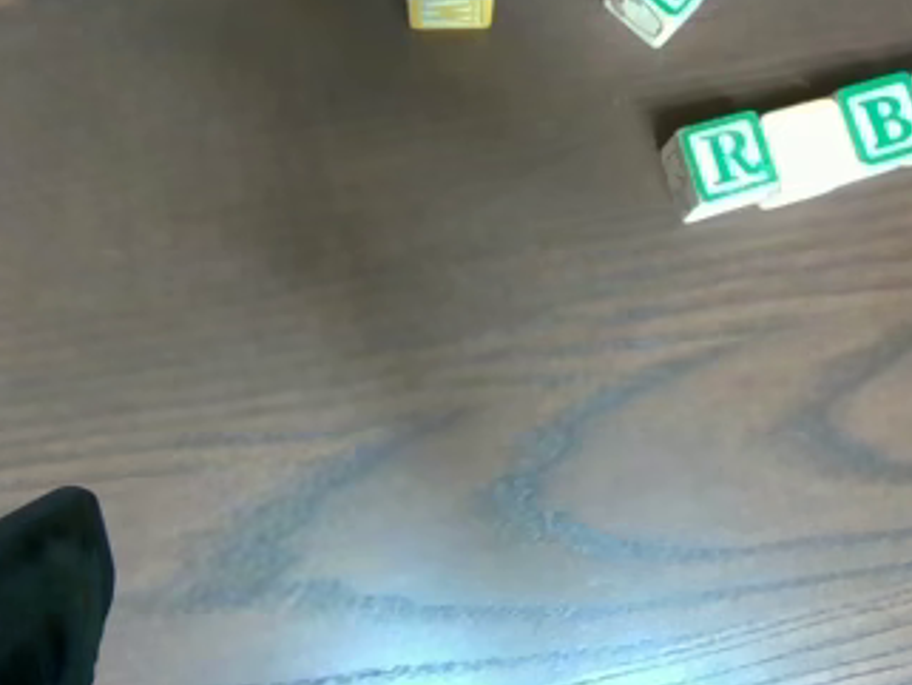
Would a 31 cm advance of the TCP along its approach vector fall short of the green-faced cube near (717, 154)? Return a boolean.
false
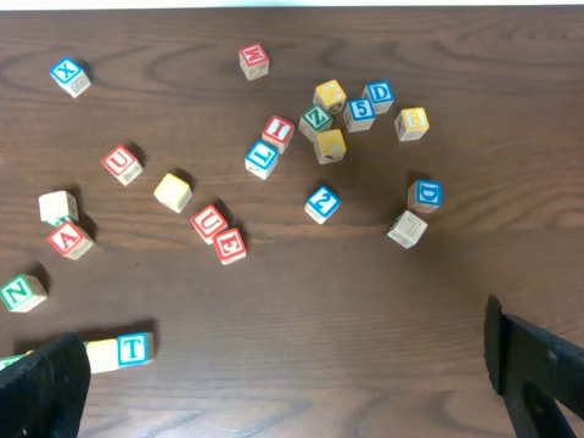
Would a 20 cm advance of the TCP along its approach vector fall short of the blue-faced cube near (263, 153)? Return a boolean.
true
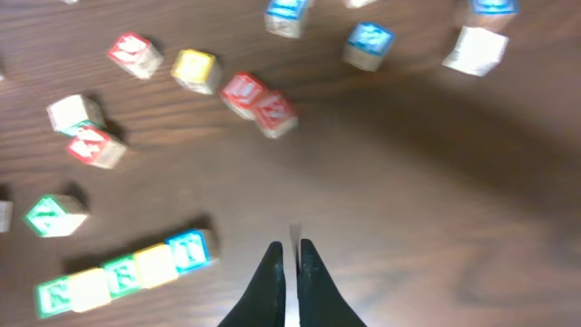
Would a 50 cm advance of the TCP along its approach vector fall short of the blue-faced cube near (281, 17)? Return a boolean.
false
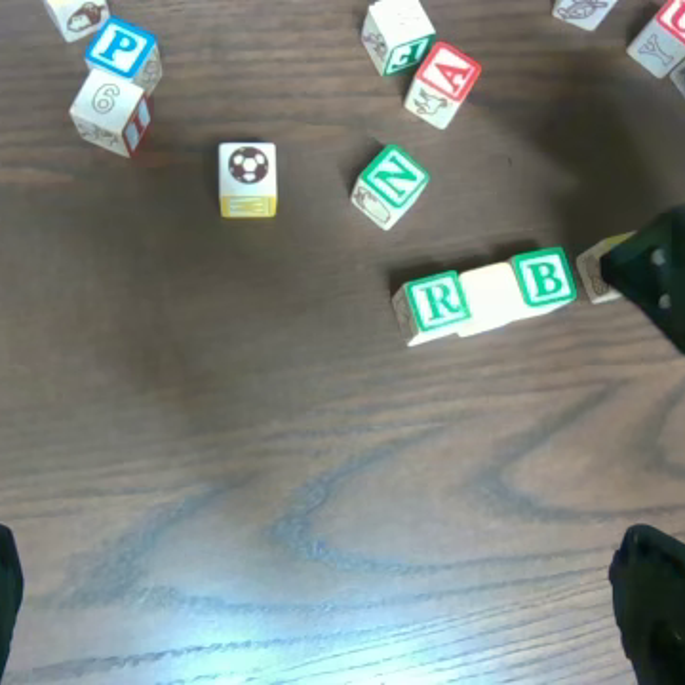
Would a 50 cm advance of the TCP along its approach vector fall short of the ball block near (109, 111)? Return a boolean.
false
